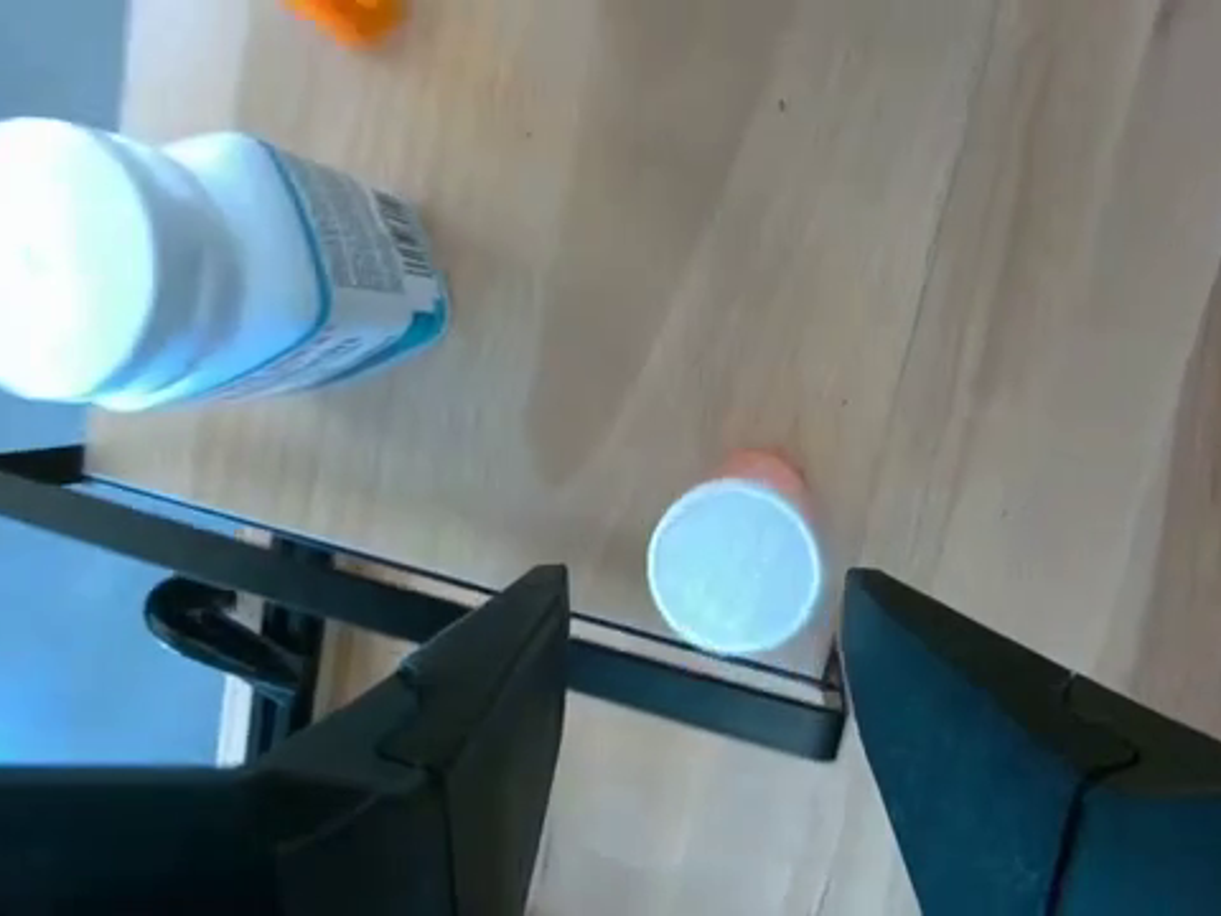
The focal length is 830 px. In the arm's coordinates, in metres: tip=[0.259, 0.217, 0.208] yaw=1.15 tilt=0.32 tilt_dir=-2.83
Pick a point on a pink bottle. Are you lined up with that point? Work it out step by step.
Pink bottle: pixel (736, 561)
Where the gripper would land: (746, 557)
Error right in the picture ≈ -0.002 m
Error up in the picture ≈ -0.001 m
Picture right, in the arm's axes = (cos(yaw), sin(yaw)) = (cos(1.15), sin(1.15)) = (0.408, 0.913)
Picture up, in the arm's axes = (-sin(yaw), cos(yaw)) = (-0.913, 0.408)
Move = error right × picture right + error up × picture up = -0.002 × (0.408, 0.913) + (-0.001) × (-0.913, 0.408) = (0.000, -0.002) m
Target = tip + move = (0.259, 0.217) + (0.000, -0.002) = (0.259, 0.215) m
Length of the move = √(0.000² + (-0.002)²) = 0.002 m
Lined up (within 0.02 m)? 0.002 < 0.02, so yes
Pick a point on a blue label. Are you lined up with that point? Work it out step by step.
Blue label: pixel (357, 334)
Where the gripper would land: (746, 557)
Error right in the picture ≈ -0.072 m
Error up in the picture ≈ 0.038 m
Picture right, in the arm's axes = (cos(yaw), sin(yaw)) = (cos(1.15), sin(1.15)) = (0.408, 0.913)
Picture up, in the arm's axes = (-sin(yaw), cos(yaw)) = (-0.913, 0.408)
Move = error right × picture right + error up × picture up = -0.072 × (0.408, 0.913) + 0.038 × (-0.913, 0.408) = (-0.064, -0.050) m
Target = tip + move = (0.259, 0.217) + (-0.064, -0.050) = (0.195, 0.167) m
Length of the move = √((-0.064)² + (-0.050)²) = 0.081 m
Lined up (within 0.02 m)? 0.081 ≥ 0.02, so no
